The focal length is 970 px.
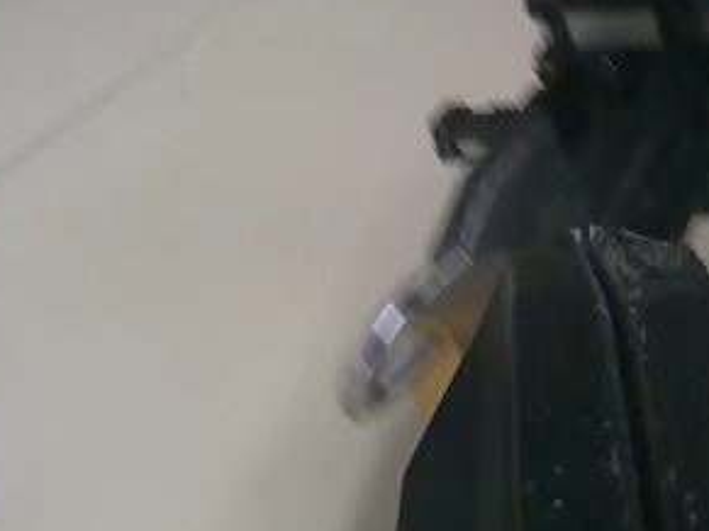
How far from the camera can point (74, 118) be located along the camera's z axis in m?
0.426

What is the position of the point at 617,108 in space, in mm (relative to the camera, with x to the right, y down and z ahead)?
(51, -30, 180)

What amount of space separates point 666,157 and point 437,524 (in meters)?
0.129

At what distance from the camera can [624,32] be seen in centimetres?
17.7

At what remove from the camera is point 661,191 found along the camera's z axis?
0.171 m

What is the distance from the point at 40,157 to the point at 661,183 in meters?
0.291

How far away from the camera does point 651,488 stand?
2.39 inches

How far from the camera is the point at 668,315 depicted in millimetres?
73

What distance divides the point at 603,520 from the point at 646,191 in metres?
0.121

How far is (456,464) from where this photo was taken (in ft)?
0.218

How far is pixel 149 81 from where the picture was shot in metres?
0.454

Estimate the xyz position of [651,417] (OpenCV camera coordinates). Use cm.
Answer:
(2.0, 1.0, 6.5)

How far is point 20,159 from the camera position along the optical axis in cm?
39.8

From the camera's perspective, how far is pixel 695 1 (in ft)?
0.549

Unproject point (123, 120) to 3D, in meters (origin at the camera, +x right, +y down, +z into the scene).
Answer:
(-0.096, -0.062, 0.423)
